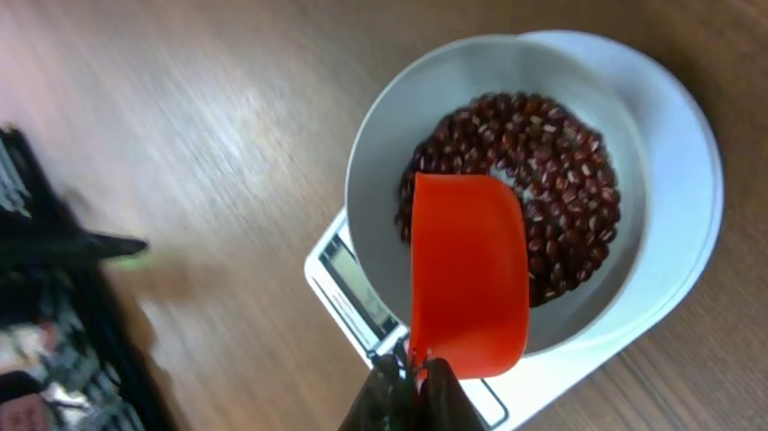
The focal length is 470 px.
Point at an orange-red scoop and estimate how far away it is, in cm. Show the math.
Pixel: (468, 224)
Endpoints: (412, 275), (526, 276)
Size in pixels = √((526 - 412)² + (276 - 275)²) = 114 px
Actual size ≈ 2.6 cm
Depth = focal length × actual size / size in pixels = 470 × 2.6 / 114 = 10.7 cm
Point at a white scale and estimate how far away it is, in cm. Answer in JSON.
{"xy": [509, 396], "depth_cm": 24.0}
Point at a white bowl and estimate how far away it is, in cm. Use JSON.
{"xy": [493, 63], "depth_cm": 19.1}
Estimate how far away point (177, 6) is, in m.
0.388
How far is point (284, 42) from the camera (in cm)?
33.4
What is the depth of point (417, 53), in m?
0.285
